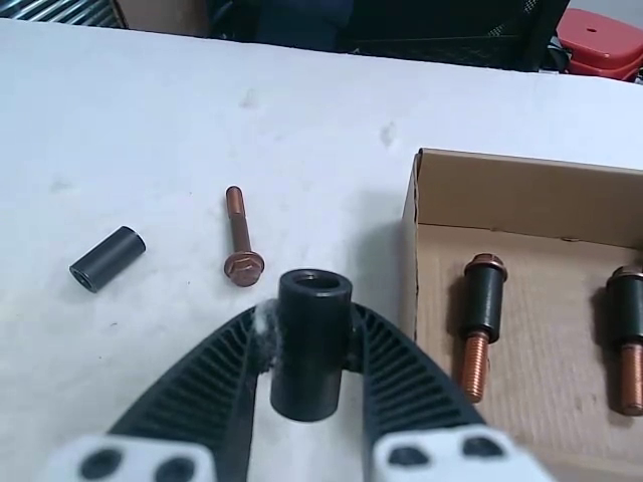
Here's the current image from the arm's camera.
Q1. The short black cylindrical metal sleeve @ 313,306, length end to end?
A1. 1.6 inches

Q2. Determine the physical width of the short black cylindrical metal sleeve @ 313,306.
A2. 0.7 inches

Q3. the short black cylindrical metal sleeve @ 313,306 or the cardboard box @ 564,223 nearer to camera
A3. the short black cylindrical metal sleeve

